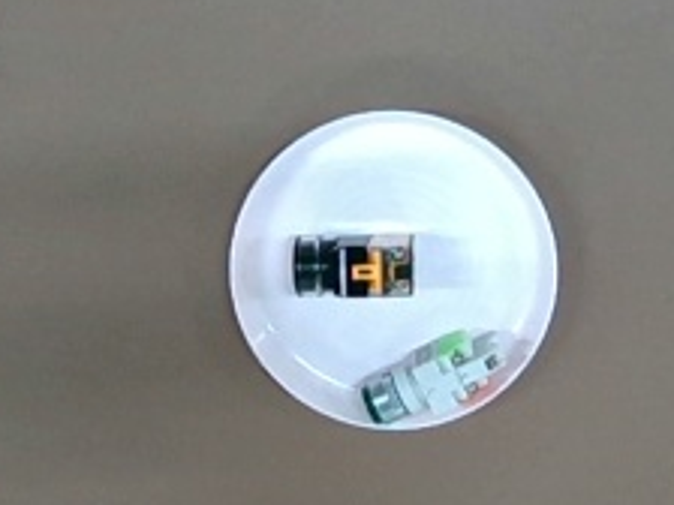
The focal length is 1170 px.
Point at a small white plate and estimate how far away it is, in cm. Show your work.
Position in the image: (368, 172)
Edges: (230, 270), (555, 270)
Size in the image = 555 − 230 = 325 px
Physical size ≈ 18.4 cm
Depth = focal length × physical size ÷ size in the image = 1170 × 18.4 ÷ 325 = 66.2 cm
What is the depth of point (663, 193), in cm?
66.3
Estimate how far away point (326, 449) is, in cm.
68.9
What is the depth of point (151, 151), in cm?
67.0
